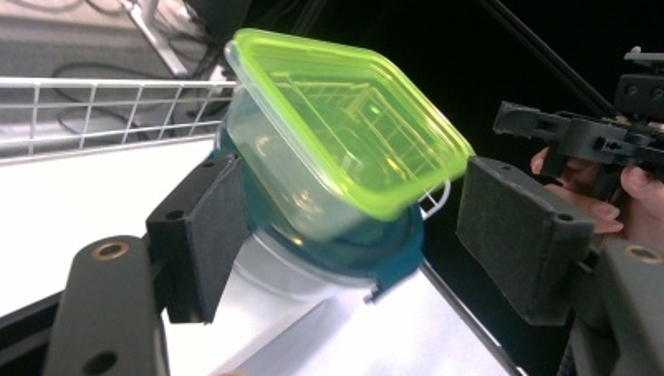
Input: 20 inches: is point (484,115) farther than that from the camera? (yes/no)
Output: Yes
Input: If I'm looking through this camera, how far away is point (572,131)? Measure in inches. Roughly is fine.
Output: Maybe 9 inches.
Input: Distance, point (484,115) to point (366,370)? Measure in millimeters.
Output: The distance is about 969 millimeters.
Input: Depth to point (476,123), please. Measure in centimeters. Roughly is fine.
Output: Around 120 centimeters.
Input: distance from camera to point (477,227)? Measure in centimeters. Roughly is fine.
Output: About 10 centimeters from the camera.
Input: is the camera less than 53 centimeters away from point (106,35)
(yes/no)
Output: No
